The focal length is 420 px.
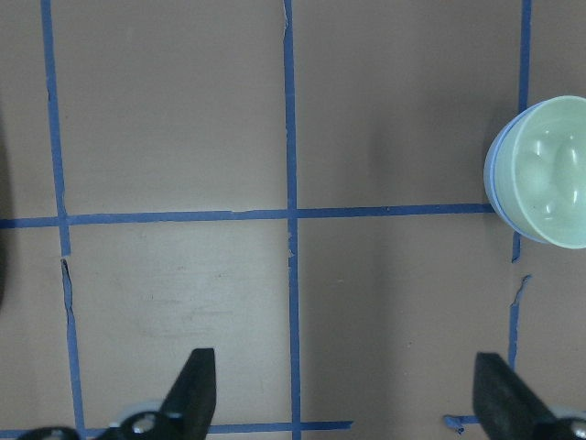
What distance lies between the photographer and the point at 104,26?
432mm

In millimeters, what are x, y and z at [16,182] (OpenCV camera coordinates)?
(-297, -41, 450)

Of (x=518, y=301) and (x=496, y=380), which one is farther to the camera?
(x=518, y=301)

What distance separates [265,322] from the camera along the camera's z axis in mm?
470

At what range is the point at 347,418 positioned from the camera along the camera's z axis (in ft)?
1.59

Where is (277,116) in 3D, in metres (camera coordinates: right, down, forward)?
(-0.018, -0.110, 0.444)

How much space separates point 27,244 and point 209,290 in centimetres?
20.1

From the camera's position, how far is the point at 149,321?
0.47 meters

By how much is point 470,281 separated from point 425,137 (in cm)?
16.6

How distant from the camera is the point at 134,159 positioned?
448mm

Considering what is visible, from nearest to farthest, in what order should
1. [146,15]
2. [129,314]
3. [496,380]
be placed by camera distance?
[496,380] < [146,15] < [129,314]

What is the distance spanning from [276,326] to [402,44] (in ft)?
1.07

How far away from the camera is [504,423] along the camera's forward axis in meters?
0.12

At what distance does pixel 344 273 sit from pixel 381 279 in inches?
1.60

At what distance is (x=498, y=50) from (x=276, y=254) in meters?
0.32

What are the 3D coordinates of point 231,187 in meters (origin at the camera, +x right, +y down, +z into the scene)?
(-0.068, -0.037, 0.452)

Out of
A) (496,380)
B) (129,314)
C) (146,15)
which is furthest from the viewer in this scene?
(129,314)

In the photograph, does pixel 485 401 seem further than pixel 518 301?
No

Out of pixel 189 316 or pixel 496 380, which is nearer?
pixel 496 380

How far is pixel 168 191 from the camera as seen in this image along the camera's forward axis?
0.45 metres

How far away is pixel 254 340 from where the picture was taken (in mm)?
472

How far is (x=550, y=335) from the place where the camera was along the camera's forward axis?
0.48 m

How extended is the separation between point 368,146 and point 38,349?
42.6cm
